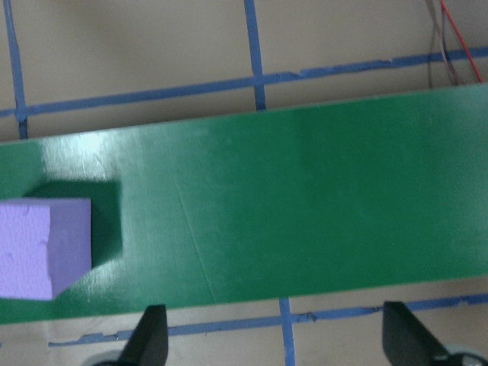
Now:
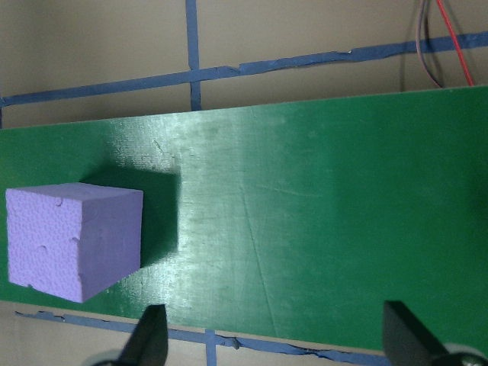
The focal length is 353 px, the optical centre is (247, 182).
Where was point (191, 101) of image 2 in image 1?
[256, 103]
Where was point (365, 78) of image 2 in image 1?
[404, 80]
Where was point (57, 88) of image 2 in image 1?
[103, 94]
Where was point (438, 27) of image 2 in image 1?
[450, 43]
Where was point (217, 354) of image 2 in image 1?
[293, 331]
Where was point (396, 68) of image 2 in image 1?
[425, 73]
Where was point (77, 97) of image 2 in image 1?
[129, 103]
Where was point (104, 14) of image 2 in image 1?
[159, 23]
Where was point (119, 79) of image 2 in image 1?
[178, 85]
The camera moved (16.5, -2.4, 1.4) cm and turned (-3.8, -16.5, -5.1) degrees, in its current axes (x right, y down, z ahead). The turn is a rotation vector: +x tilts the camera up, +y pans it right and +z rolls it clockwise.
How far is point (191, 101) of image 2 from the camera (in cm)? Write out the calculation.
Match in image 1: (256, 103)
Lens distortion: small
Without the rotation = (256, 103) rotated by (3.8, 16.5, 5.1) degrees = (371, 79)
Shift in x = 371 − 191 = 180 px
Pixels from centre = 371 − 247 = 124 px
Depth = (focal length × move right − pixels from centre × move ahead) ÷ shift = (353 × 16.5 − 124 × 1.4) ÷ 180 = (5824.5 − 173.6) ÷ 180 = 5650.9 ÷ 180 = 31.4 cm
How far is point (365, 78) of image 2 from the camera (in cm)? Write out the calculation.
Match in image 1: (404, 80)
Lens distortion: small
Without the rotation = (404, 80) rotated by (3.8, 16.5, 5.1) degrees = (567, 53)
Shift in x = 567 − 365 = 202 px
Pixels from centre = 567 − 247 = 320 px
Depth = (focal length × move right − pixels from centre × move ahead) ÷ shift = (353 × 16.5 − 320 × 1.4) ÷ 202 = (5824.5 − 448) ÷ 202 = 5376.5 ÷ 202 = 26.6 cm
